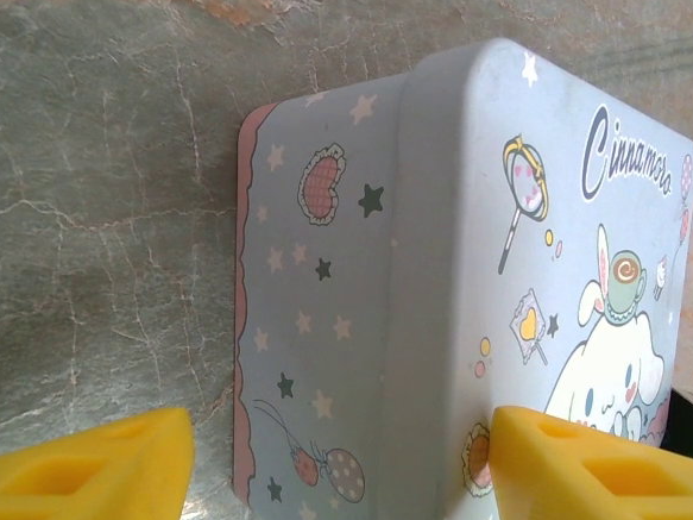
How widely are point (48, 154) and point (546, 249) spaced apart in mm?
109

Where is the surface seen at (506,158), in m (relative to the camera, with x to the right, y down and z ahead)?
(0.029, -0.018, 0.085)

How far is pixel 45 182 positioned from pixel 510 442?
0.107 metres

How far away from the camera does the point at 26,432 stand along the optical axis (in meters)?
0.101

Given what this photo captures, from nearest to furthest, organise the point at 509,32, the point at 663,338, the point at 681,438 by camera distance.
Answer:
the point at 663,338
the point at 681,438
the point at 509,32

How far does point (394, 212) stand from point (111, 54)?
76mm

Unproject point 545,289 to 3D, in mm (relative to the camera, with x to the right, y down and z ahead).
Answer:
(43, 6, 101)

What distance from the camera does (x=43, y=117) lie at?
0.317 ft

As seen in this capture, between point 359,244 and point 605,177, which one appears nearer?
point 359,244

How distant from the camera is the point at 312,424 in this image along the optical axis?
0.364ft

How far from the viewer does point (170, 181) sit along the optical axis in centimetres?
11.8

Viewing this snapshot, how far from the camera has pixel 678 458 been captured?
0.232 ft

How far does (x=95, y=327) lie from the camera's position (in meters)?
0.109

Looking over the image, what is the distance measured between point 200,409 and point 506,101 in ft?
0.360

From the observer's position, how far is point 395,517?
0.092 meters

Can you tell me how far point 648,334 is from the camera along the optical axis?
0.161 meters

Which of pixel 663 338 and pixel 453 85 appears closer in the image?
pixel 453 85

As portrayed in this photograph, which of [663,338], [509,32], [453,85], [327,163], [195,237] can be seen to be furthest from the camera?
[509,32]

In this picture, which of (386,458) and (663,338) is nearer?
(386,458)

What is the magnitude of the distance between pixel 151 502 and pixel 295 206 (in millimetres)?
66

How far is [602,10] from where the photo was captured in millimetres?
306

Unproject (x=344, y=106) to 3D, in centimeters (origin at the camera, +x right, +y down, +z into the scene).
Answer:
(-0.1, -3.2, 9.8)

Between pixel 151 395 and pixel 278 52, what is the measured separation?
102 mm
